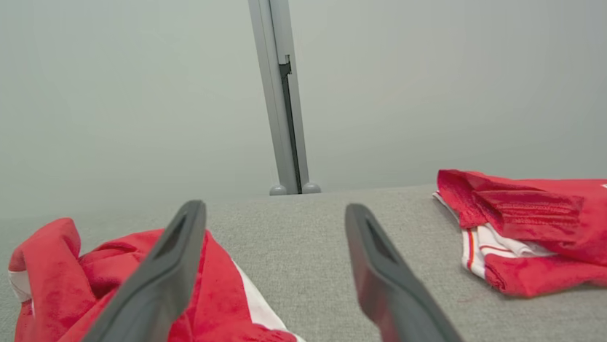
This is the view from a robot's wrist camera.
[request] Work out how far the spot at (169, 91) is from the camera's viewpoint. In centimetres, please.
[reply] ~69.1 centimetres
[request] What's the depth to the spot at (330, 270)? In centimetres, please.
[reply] ~29.2 centimetres
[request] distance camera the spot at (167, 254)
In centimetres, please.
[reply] ~8.1 centimetres
